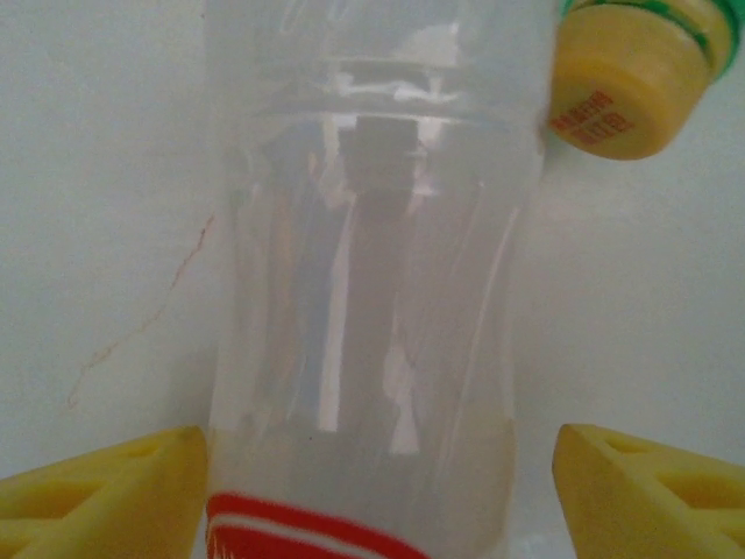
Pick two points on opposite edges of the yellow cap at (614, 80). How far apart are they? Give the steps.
Actual size ≈ 2.9 cm
Edge pixels: (552, 80), (716, 80)
Apparent size = 716 - 552 = 164 px
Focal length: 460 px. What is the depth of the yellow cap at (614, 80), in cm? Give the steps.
Distance from the camera = focal length * actual size / apparent size = 460 * 2.9 / 164 = 8.1 cm
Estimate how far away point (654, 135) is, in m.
0.09
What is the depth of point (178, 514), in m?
0.08
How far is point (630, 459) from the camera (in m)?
0.07
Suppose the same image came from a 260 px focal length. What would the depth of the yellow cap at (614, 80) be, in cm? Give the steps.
Distance from the camera = focal length * actual size / apparent size = 260 * 2.9 / 164 = 4.6 cm
